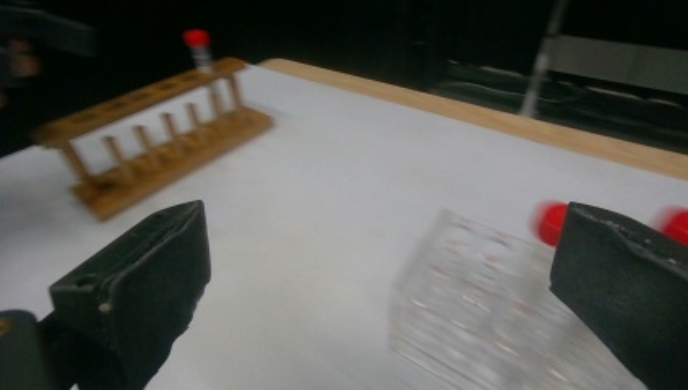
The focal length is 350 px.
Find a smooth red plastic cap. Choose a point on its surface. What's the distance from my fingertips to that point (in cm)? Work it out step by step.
Where the fingertips would meet: pixel (371, 215), depth ~ 11.2 cm
Smooth red plastic cap: pixel (552, 212), depth ~ 16.3 cm
Ahead = object depth - fingertip depth = 16.3 - 11.2 = 5.1 cm
Right of the fingertips ~ 8.8 cm
Down from the fingertips ~ 0.1 cm
Straight-line distance = sqrt(ahead**2 + right**2 + down**2) = sqrt(5.1**2 + 8.8**2 + 0.1**2) = 10.2 cm
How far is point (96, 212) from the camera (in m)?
0.349
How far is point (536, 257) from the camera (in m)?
0.214
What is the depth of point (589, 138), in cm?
47.3
